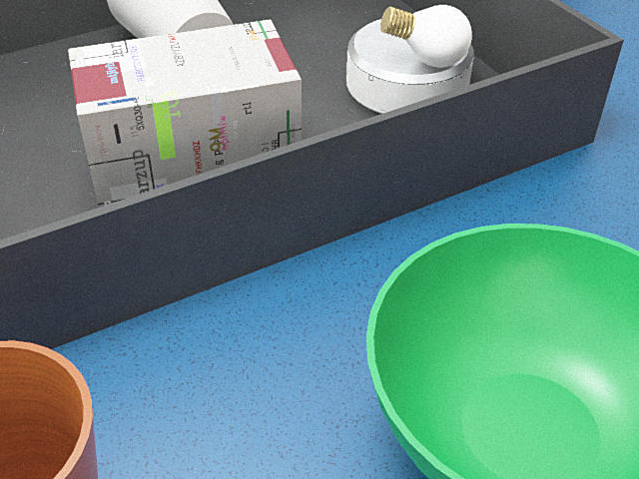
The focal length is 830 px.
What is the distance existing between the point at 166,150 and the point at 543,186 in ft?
0.760

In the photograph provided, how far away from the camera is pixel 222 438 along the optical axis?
38.0 centimetres

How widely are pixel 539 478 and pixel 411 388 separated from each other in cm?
6.6

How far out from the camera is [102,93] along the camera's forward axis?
42.9 cm

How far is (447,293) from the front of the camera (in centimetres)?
40.3

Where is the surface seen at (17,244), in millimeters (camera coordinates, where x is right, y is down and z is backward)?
(-135, 2, -366)

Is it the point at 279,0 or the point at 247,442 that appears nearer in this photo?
the point at 247,442

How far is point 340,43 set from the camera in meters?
0.631

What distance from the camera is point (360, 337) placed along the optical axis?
0.425 metres

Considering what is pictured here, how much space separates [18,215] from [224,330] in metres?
0.155

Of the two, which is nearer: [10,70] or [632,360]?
[632,360]

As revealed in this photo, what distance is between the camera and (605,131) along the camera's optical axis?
557mm

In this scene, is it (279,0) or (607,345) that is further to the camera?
(279,0)

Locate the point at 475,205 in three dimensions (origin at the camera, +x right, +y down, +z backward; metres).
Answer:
(0.094, -0.021, -0.501)

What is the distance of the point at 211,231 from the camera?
1.384 feet

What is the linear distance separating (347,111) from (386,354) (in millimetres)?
241

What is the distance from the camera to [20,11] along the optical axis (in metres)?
0.603
